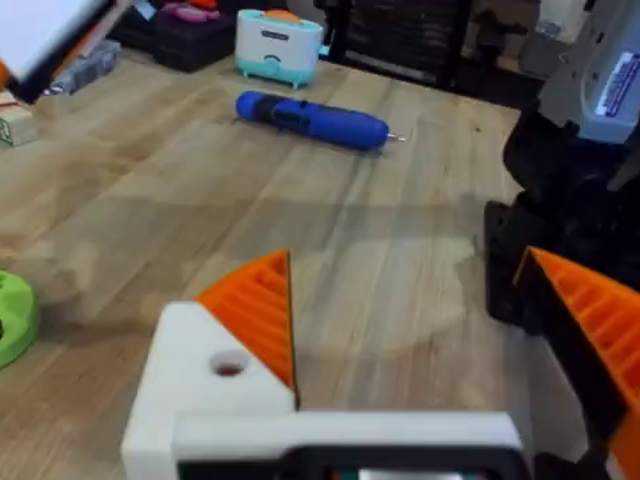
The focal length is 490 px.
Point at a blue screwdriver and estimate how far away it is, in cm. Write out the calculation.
Location: (311, 119)
Opposite edges: (235, 105), (390, 138)
Size in pixels = √((390 − 235)² + (138 − 105)²) = 158 px
True size ≈ 21.0 cm
Distance = focal length × true size ÷ size in pixels = 490 × 21.0 ÷ 158 = 65.1 cm
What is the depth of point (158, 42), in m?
0.754
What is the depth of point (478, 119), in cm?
80.7
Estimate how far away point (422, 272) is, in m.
0.458
